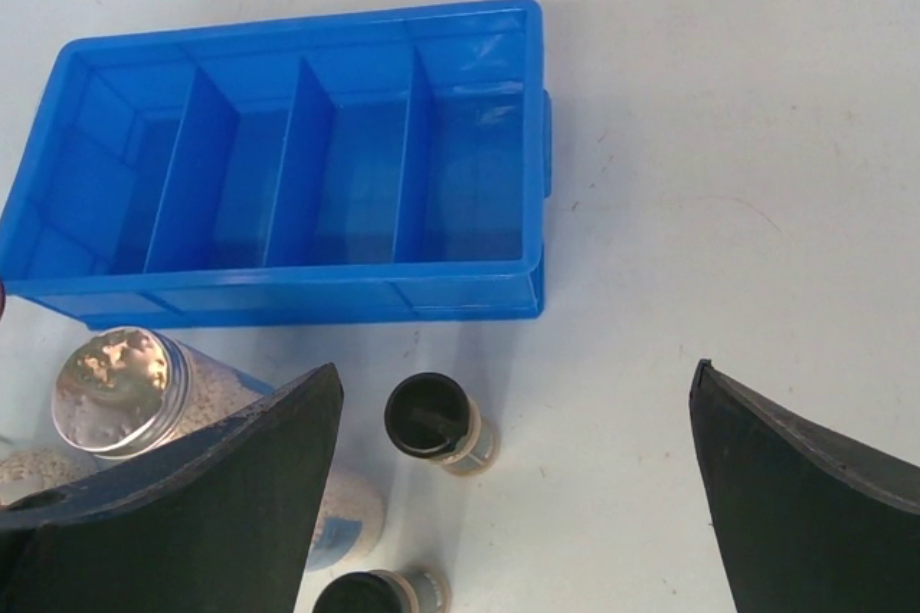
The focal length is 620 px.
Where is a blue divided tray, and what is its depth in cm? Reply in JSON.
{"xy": [287, 170], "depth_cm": 41.4}
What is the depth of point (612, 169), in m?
0.449
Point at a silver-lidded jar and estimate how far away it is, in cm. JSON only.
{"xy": [143, 392], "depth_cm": 26.7}
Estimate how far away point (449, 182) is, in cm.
45.8
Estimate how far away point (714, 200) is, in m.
0.430
